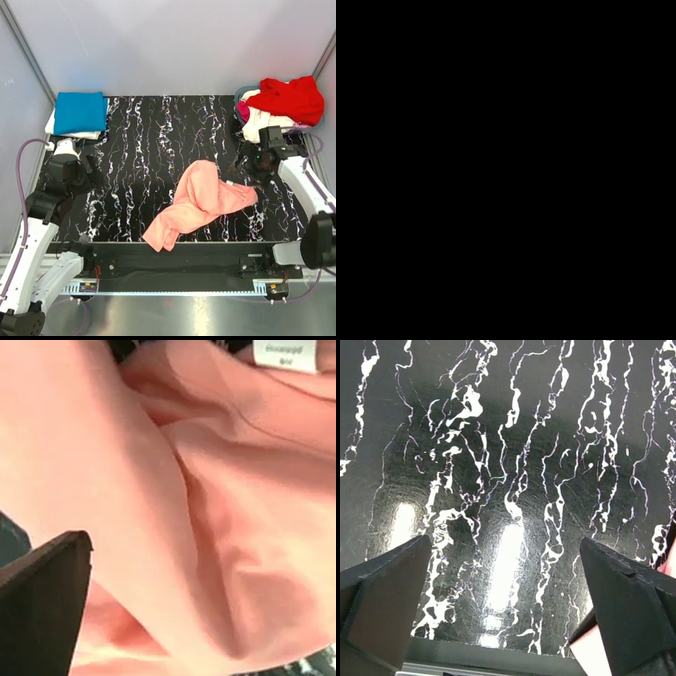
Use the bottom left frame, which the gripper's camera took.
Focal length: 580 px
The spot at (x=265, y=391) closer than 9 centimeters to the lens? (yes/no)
no
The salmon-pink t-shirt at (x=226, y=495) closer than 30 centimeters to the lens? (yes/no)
yes
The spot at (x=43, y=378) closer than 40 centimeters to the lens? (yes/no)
yes
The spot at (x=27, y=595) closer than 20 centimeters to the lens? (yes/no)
yes
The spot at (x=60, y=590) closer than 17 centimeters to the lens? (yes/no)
yes
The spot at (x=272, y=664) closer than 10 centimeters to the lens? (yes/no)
no
